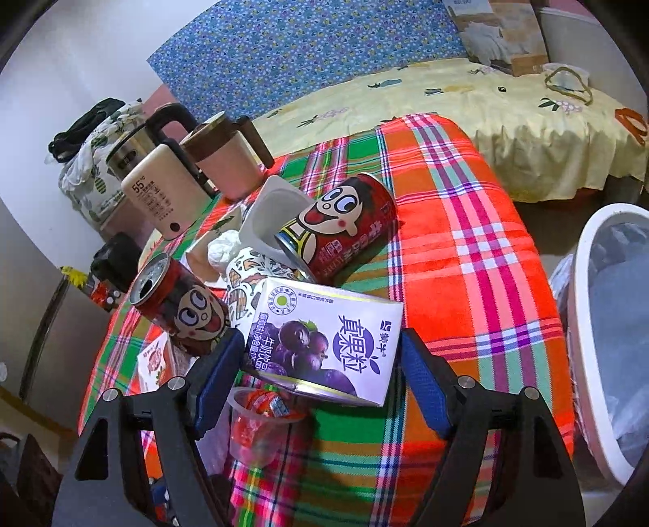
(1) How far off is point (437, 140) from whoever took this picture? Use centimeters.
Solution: 25.3 cm
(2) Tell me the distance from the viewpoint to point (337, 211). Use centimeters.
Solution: 16.5 cm
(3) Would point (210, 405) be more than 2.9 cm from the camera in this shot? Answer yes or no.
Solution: yes
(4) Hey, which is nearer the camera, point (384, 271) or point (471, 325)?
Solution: point (471, 325)
